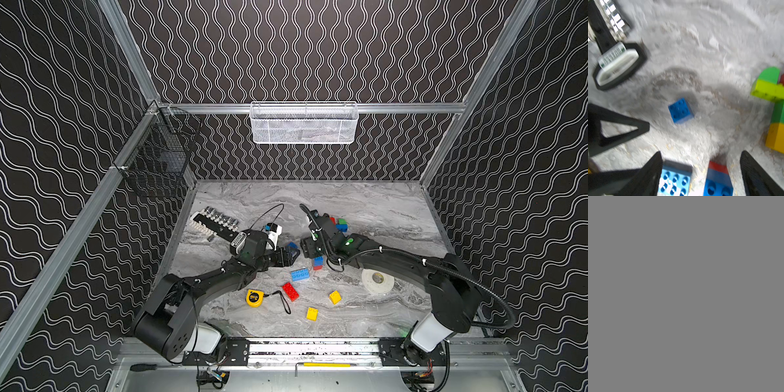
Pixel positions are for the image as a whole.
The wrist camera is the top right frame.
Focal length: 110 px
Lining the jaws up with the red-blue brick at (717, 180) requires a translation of 17 millimeters to the right and 54 millimeters down.
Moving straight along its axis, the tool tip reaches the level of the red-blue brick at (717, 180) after 13 millimeters.
